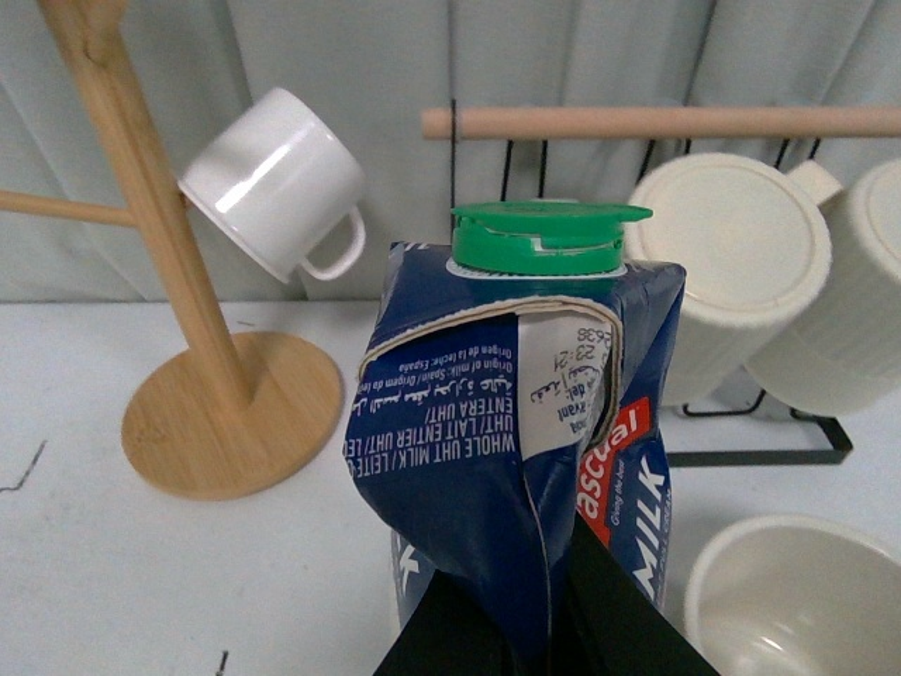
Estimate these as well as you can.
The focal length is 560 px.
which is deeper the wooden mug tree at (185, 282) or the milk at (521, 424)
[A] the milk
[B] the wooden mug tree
[B] the wooden mug tree
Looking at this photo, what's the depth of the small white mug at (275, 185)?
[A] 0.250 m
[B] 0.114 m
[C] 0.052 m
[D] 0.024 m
[A] 0.250 m
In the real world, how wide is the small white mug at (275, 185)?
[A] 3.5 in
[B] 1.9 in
[A] 3.5 in
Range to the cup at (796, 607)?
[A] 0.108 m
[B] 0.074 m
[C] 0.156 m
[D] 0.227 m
[D] 0.227 m
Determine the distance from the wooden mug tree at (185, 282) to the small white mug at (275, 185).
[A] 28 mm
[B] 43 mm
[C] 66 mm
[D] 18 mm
[C] 66 mm
